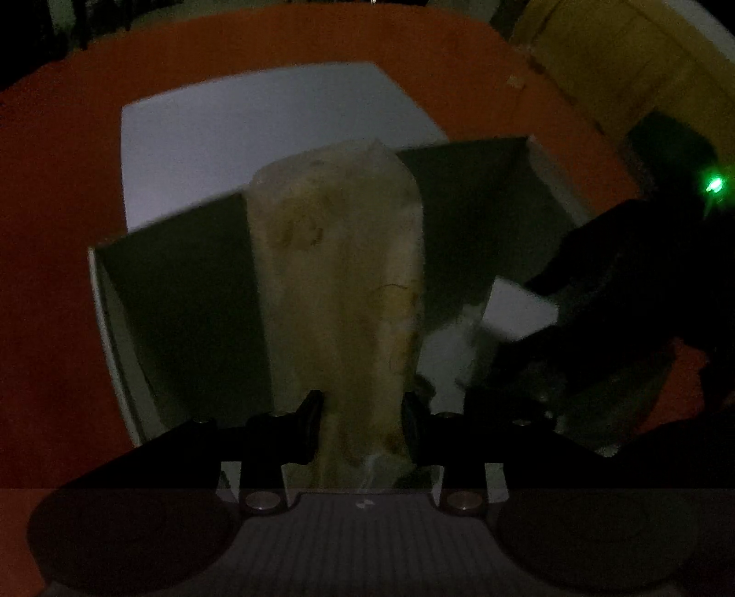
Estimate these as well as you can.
Question: Which is closer to the camera if you compare point column 255, row 402 and the pale yellowish packet at column 338, row 294? Return JSON.
Answer: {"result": "pale yellowish packet at column 338, row 294"}

Question: Depth ordering question: point column 197, row 149 in front of point column 332, row 45 relative to the camera? Return JSON.
Answer: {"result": true}

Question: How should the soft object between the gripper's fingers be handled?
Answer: grip gently, avoid tearing it

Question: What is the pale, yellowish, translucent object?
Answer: a long plastic packet

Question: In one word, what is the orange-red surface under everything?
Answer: table

